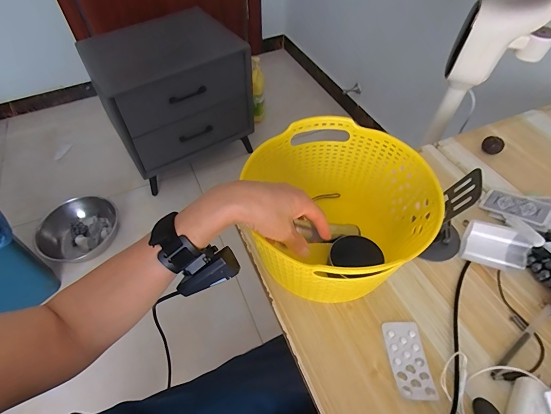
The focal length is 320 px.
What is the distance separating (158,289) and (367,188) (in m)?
0.342

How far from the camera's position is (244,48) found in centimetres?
98.8

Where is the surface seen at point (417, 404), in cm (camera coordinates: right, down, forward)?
(15.5, 21.7, 36.1)

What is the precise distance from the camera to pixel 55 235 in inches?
41.25

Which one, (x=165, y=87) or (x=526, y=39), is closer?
(x=526, y=39)

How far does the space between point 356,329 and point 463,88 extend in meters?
0.548

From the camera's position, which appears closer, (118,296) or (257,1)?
(118,296)

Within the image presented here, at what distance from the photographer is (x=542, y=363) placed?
1.286ft

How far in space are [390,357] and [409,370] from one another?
2.4 cm

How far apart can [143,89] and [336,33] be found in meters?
1.366

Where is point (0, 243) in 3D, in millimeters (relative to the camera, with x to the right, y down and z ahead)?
(-683, 90, 743)

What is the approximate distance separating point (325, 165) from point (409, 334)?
26.4 centimetres

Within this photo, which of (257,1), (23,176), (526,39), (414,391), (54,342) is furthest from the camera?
(257,1)

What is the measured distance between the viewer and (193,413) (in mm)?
406

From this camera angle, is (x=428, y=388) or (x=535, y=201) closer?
(x=428, y=388)

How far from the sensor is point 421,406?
1.180ft

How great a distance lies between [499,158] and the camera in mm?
603

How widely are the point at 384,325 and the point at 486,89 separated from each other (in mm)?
639

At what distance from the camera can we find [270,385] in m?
0.438

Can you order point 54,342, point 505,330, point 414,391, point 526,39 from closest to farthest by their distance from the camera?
point 54,342 < point 414,391 < point 505,330 < point 526,39

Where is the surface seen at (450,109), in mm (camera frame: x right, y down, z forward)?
(375, -209, 736)

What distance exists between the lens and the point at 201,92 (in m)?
1.010

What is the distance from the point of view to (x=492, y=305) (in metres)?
0.439
